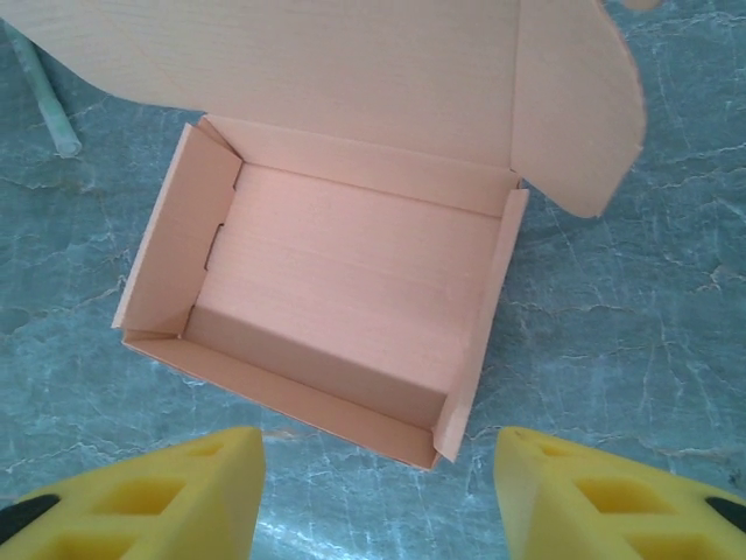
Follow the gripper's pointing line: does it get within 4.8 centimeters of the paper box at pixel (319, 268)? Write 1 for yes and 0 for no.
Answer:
1
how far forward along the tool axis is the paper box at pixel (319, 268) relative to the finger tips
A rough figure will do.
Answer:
13 centimeters
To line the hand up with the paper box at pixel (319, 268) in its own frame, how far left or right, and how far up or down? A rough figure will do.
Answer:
left by 3 centimeters and down by 2 centimeters
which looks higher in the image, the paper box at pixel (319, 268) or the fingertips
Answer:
the paper box at pixel (319, 268)
